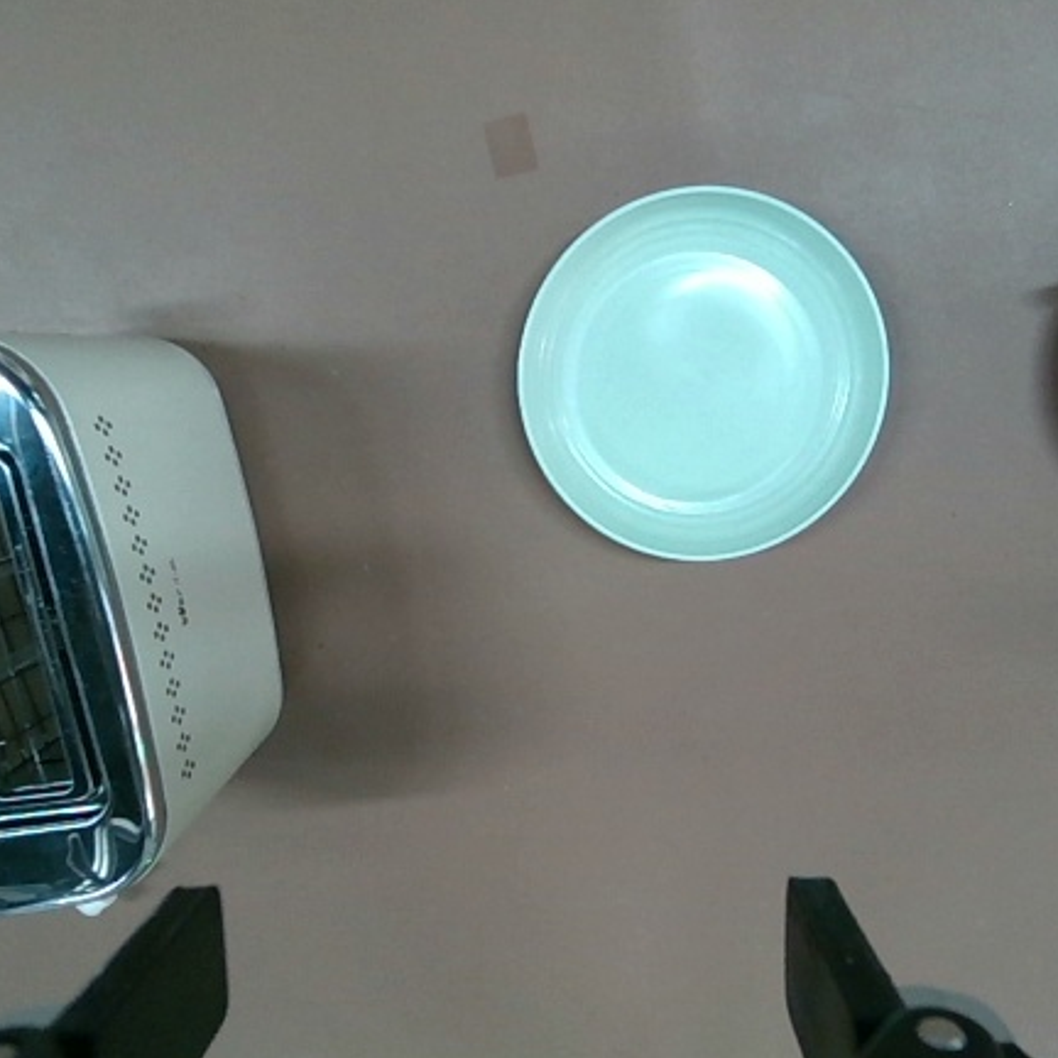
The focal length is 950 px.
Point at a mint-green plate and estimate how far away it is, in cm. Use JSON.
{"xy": [701, 351], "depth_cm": 52.2}
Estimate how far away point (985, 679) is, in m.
0.56
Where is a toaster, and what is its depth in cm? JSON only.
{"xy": [50, 486], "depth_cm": 37.1}
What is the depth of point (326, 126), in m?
0.51
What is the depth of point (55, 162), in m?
0.52
